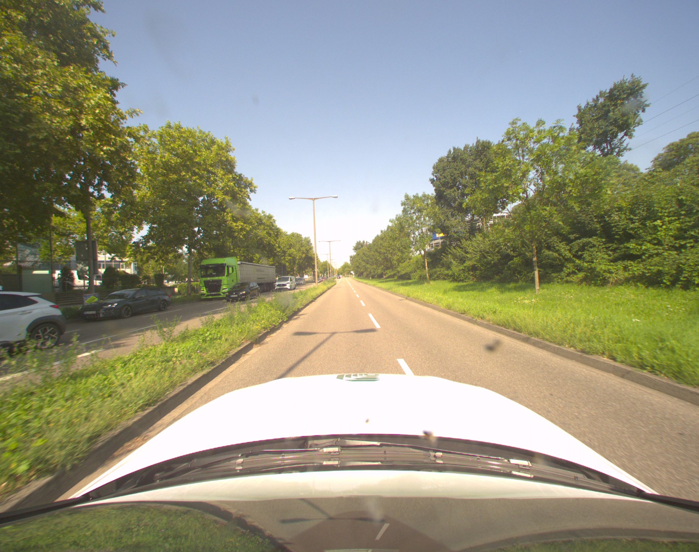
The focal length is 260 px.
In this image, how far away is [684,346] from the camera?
3.64 metres

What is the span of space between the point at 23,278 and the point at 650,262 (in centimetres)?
5065

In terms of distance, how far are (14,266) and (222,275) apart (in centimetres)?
1888

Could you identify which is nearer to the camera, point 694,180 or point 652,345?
point 652,345

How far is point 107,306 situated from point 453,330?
15.2 metres

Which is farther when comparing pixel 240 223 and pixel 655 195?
pixel 240 223

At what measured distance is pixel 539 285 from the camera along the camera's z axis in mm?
13455

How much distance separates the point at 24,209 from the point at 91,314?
569cm

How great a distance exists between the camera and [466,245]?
25056 millimetres

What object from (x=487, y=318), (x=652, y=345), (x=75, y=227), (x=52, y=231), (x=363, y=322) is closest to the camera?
(x=652, y=345)

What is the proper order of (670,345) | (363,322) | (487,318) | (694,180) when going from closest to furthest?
(670,345), (487,318), (363,322), (694,180)

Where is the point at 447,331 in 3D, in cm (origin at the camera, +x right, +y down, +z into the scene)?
(256, 155, 719)

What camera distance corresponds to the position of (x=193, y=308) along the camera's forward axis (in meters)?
16.5

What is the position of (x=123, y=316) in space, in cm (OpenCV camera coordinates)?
(-1118, 198, 1265)

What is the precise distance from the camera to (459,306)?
32.9ft

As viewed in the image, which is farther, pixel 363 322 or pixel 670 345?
pixel 363 322

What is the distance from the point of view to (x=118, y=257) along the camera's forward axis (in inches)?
1728

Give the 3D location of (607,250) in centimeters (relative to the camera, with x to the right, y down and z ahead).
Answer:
(1224, -113, 1264)

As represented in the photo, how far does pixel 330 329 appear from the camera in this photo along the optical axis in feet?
25.8

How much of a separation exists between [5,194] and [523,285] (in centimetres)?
2487

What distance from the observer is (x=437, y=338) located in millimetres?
6301

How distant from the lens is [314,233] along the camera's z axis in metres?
28.2

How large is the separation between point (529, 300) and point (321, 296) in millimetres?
14470
